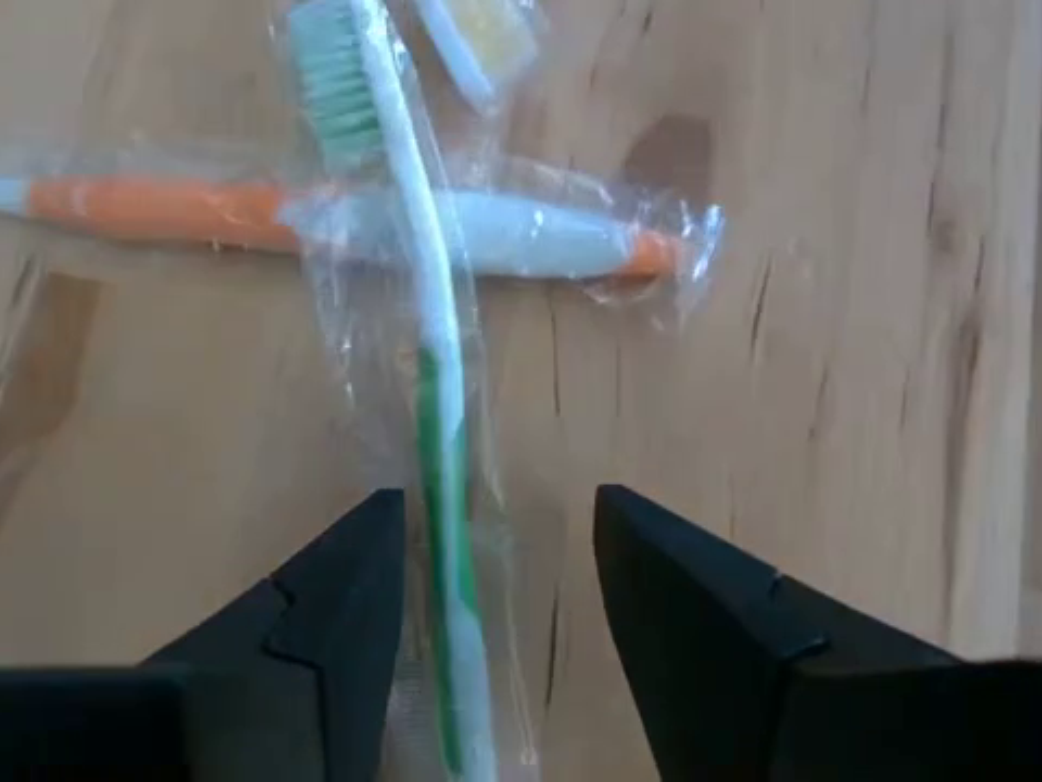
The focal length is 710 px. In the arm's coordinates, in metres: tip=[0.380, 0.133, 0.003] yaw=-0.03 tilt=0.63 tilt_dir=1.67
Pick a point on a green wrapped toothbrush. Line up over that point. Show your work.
Green wrapped toothbrush: at (428, 413)
Where the gripper would land: (512, 514)
Error right in the picture ≈ -0.013 m
Error up in the picture ≈ 0.014 m
Picture right, in the arm's axes = (cos(yaw), sin(yaw)) = (cos(-0.03), sin(-0.03)) = (1.000, -0.030)
Picture up, in the arm's axes = (-sin(yaw), cos(yaw)) = (0.030, 1.000)
Move = error right × picture right + error up × picture up = -0.013 × (1.000, -0.030) + 0.014 × (0.030, 1.000) = (-0.013, 0.014) m
Goal = tip + move = (0.380, 0.133) + (-0.013, 0.014) = (0.367, 0.147) m
Distance to move = √((-0.013)² + 0.014²) = 0.019 m
Lined up before the move (within 0.02 m)? 0.019 < 0.02, so yes
